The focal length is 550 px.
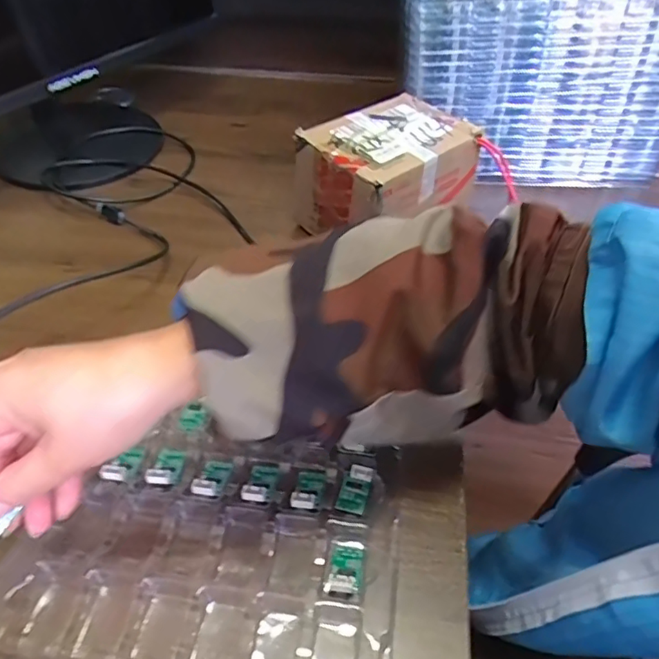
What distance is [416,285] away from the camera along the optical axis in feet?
0.87

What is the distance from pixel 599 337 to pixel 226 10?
83.1cm

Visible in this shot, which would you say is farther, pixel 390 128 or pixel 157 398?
pixel 390 128

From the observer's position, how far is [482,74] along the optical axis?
0.53m

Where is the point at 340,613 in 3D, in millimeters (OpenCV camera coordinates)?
(6, 146, 282)

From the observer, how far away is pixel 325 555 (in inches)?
11.74

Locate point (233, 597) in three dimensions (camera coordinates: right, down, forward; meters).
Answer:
(-0.051, 0.142, 0.291)

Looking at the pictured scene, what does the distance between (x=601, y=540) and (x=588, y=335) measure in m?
0.13

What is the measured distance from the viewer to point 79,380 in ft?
0.77

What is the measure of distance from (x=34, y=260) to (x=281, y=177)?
0.25 meters

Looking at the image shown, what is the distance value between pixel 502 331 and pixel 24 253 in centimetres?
45.3

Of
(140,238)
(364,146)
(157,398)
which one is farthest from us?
(140,238)

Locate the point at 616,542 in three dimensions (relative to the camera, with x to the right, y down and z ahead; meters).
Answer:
(0.144, 0.107, 0.276)

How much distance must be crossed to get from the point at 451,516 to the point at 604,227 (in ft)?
0.62

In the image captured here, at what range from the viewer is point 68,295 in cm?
46.2

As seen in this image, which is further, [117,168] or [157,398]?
[117,168]

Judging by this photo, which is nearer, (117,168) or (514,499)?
(117,168)

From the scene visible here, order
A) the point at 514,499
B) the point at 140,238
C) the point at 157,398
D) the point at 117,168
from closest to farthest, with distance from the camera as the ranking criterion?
the point at 157,398 → the point at 140,238 → the point at 117,168 → the point at 514,499

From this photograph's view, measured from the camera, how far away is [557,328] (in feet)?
0.88

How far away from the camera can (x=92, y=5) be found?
83.7 centimetres

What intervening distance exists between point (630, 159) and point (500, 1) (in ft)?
0.75

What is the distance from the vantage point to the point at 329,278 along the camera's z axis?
26.4cm

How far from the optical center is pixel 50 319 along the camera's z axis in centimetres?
44.9
